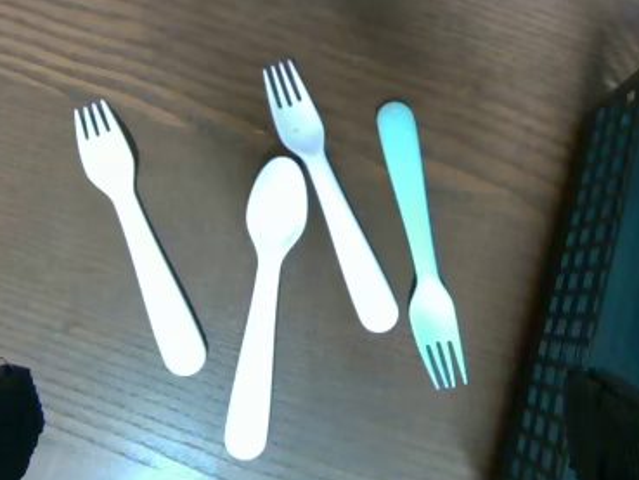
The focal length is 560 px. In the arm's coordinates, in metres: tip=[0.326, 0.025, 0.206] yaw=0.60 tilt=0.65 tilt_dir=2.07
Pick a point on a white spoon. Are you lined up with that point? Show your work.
White spoon: pixel (277, 198)
Where the gripper would land, going straight down: (259, 334)
Offset right in the picture ≈ 0.008 m
Offset up in the picture ≈ 0.073 m
Picture right, in the arm's axes = (cos(yaw), sin(yaw)) = (cos(0.60), sin(0.60)) = (0.825, 0.565)
Picture up, in the arm's axes = (-sin(yaw), cos(yaw)) = (-0.565, 0.825)
Move = offset right × picture right + offset up × picture up = 0.008 × (0.825, 0.565) + 0.073 × (-0.565, 0.825) = (-0.035, 0.065) m
Target = tip + move = (0.326, 0.025) + (-0.035, 0.065) = (0.291, 0.090) m
Distance to move = √((-0.035)² + 0.065²) = 0.074 m
Lined up (within 0.02 m)? 0.074 ≥ 0.02, so no
